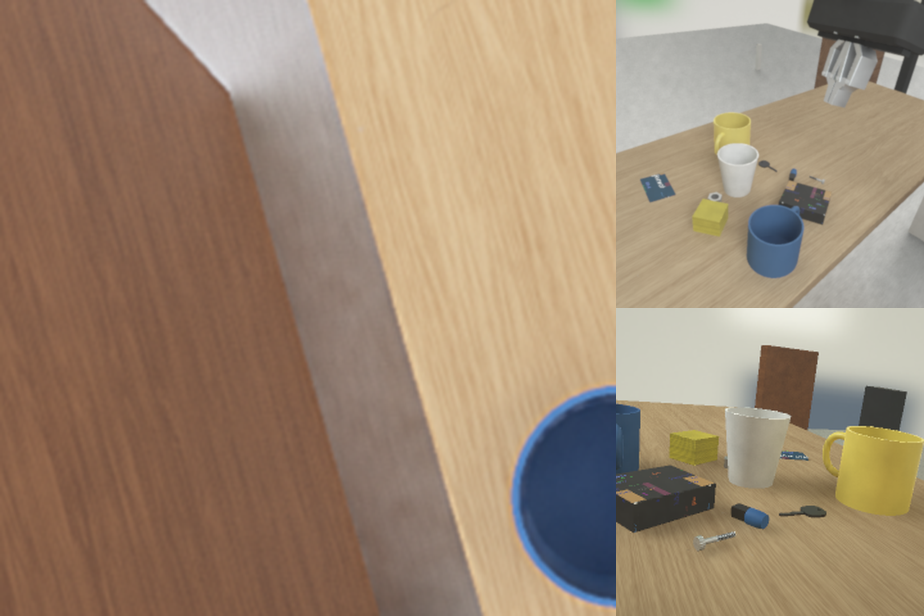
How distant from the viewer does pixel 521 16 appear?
0.45 m

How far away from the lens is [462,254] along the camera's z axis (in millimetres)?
439

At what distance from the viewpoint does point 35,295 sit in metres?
0.65

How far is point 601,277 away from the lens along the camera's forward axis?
0.42 meters

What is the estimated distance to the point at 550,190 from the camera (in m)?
0.43

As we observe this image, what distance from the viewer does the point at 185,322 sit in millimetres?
890

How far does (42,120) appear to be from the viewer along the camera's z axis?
2.501 feet
